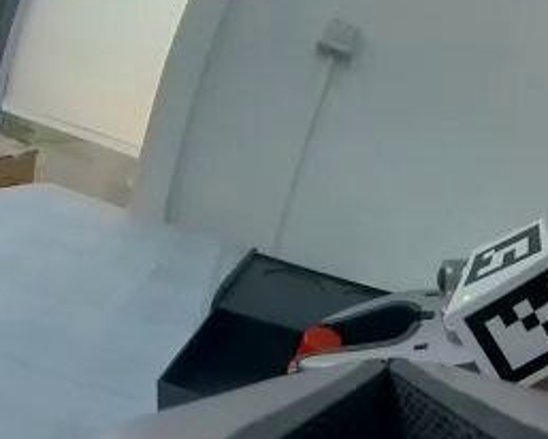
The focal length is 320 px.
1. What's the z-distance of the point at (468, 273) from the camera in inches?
7 inches
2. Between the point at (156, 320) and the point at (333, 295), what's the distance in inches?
9 inches
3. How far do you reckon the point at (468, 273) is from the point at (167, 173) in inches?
30 inches
